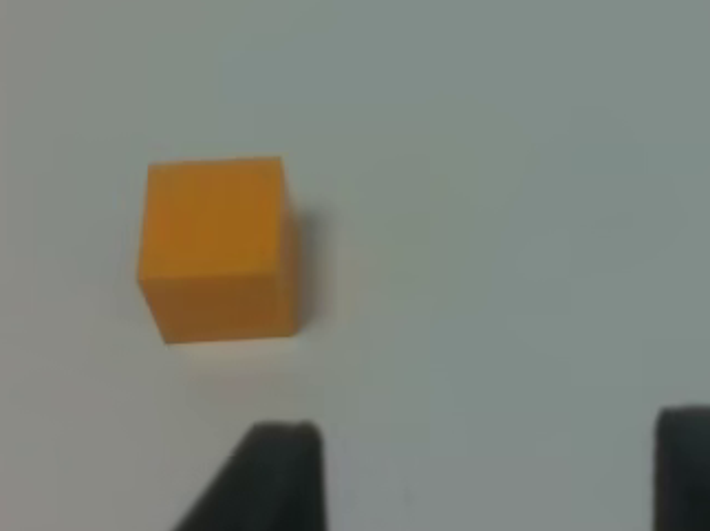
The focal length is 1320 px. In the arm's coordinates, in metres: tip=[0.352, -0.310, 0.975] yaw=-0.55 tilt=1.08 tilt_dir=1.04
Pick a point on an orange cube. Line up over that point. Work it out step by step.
Orange cube: at (221, 245)
Going straight down, the gripper lands: below the picture
Gap right in the picture ≈ -0.070 m
Gap up in the picture ≈ 0.164 m
Picture right, in the arm's axes = (cos(yaw), sin(yaw)) = (cos(-0.55), sin(-0.55)) = (0.853, -0.523)
Picture up, in the arm's axes = (-sin(yaw), cos(yaw)) = (0.523, 0.853)
Move = gap right × picture right + gap up × picture up = -0.070 × (0.853, -0.523) + 0.164 × (0.523, 0.853) = (0.026, 0.177) m
Goal = tip + move = (0.352, -0.310) + (0.026, 0.177) = (0.378, -0.133) m
Length of the move = √(0.026² + 0.177²) = 0.179 m
Lined up to begin with (within 0.02 m)? 0.179 ≥ 0.02, so no
